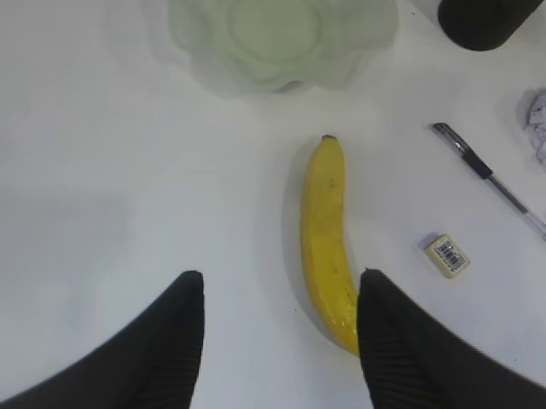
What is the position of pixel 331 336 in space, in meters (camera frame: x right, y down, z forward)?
(0.047, 0.119, 0.341)

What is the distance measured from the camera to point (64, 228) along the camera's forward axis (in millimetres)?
353

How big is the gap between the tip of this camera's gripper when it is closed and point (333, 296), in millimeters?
204

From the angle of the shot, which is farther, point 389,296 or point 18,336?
point 18,336

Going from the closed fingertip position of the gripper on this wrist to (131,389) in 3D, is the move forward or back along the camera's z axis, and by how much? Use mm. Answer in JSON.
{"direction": "back", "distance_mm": 55}

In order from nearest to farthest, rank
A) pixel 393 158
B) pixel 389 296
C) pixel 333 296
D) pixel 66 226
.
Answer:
pixel 389 296
pixel 333 296
pixel 66 226
pixel 393 158

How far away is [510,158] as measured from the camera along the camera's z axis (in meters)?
0.401

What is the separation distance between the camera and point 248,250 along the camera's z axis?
35.8 centimetres

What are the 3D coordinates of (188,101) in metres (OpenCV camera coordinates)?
(-0.080, -0.084, 0.398)

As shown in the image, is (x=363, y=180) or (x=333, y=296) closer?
(x=333, y=296)

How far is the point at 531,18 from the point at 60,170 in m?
0.500

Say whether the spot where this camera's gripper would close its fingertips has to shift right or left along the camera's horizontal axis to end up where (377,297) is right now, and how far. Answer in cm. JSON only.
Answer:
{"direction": "right", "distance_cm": 2.2}

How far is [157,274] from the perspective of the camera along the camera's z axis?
347 millimetres

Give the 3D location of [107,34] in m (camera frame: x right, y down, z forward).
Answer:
(-0.163, -0.153, 0.414)

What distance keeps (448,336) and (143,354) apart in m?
0.059

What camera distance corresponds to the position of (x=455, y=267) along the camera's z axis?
1.165 feet

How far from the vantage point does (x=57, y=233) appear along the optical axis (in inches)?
13.84

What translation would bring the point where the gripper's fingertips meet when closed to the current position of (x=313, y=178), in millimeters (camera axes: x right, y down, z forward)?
(31, -42, 227)

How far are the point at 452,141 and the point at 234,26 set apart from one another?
241 mm

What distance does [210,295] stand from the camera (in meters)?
0.345

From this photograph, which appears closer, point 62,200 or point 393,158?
point 62,200

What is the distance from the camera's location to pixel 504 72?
0.431 metres

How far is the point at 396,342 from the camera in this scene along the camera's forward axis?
0.088m

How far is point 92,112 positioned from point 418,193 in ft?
1.008

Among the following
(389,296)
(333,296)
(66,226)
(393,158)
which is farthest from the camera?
(393,158)

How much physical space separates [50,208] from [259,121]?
0.197 m

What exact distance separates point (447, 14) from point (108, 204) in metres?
0.377
